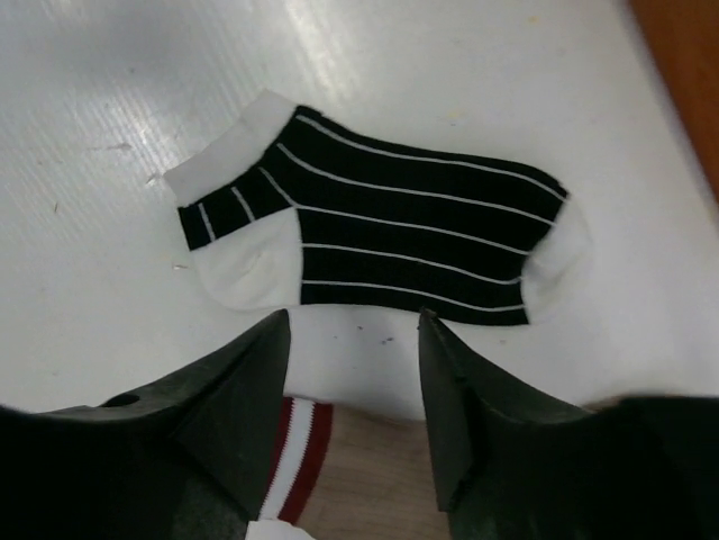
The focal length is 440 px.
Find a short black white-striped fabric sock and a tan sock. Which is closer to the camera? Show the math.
Short black white-striped fabric sock: pixel (303, 210), depth ~ 20.2 cm
Tan sock: pixel (353, 471), depth ~ 23.4 cm
Comparison: 20.2 < 23.4
Closer: short black white-striped fabric sock
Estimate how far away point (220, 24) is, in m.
0.191
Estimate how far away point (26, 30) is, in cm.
18.3
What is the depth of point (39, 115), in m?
0.190
